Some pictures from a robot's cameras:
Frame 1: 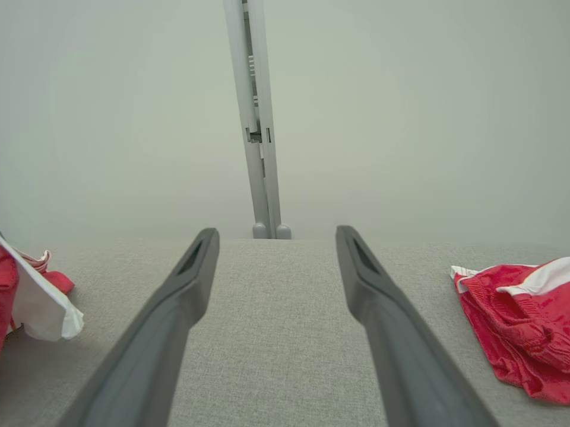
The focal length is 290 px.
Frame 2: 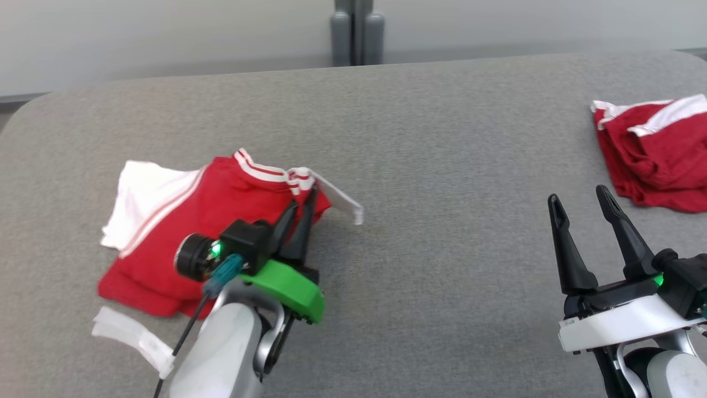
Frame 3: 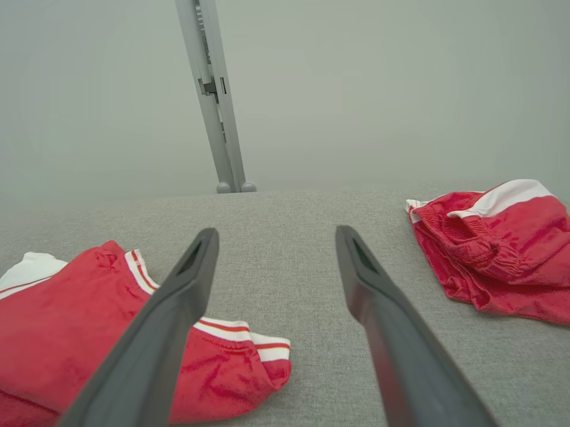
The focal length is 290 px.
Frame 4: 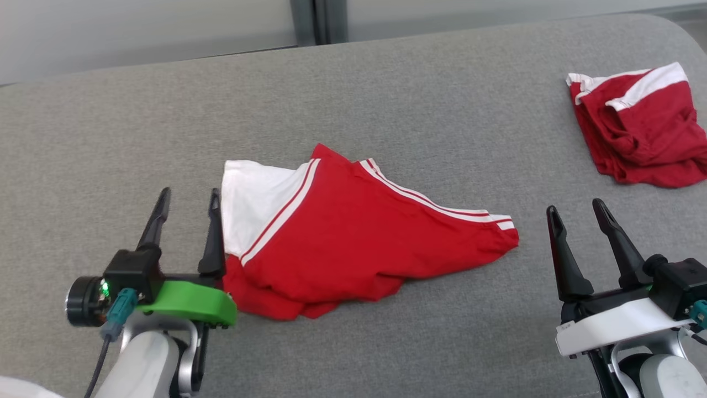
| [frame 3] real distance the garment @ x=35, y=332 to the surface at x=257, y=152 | 59 cm |
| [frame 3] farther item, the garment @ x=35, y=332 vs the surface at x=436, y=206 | the surface at x=436, y=206 |
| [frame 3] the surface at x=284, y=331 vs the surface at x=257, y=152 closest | the surface at x=284, y=331 |
